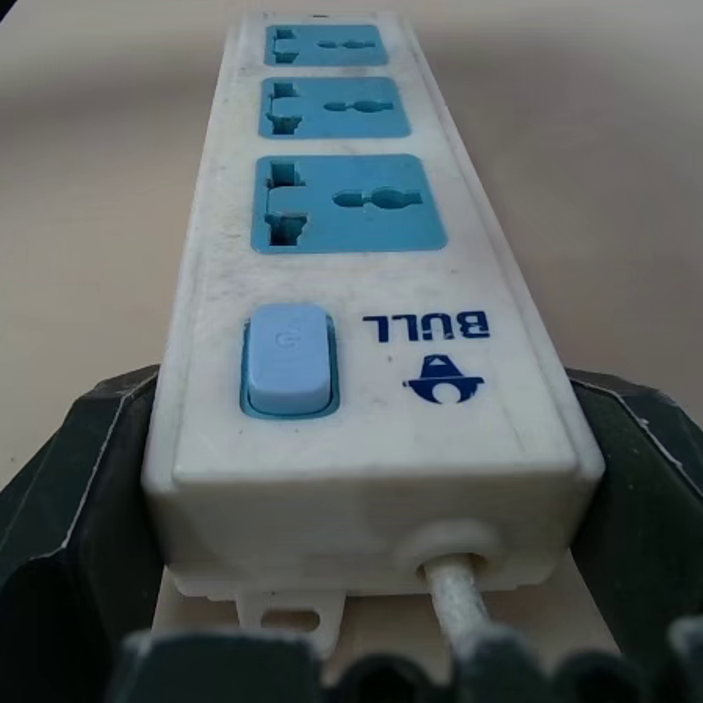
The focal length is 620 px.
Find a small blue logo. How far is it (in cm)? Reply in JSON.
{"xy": [440, 370], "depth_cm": 8.0}
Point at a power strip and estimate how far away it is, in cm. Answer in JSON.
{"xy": [367, 414], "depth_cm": 7.5}
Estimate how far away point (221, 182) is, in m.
0.119
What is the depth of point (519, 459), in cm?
7.1
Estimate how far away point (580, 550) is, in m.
0.079
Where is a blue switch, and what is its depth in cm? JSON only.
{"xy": [287, 362], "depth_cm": 7.7}
